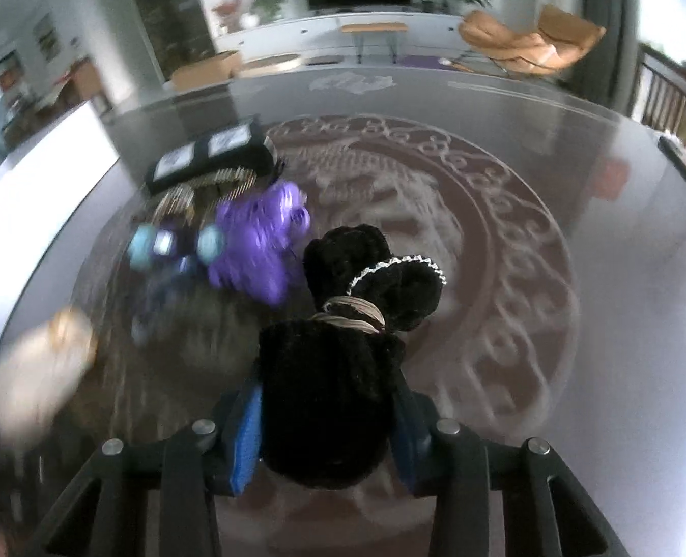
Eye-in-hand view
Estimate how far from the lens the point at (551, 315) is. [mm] 135
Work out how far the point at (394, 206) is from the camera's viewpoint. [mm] 192
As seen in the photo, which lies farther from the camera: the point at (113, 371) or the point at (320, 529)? point at (113, 371)
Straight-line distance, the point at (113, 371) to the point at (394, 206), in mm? 198
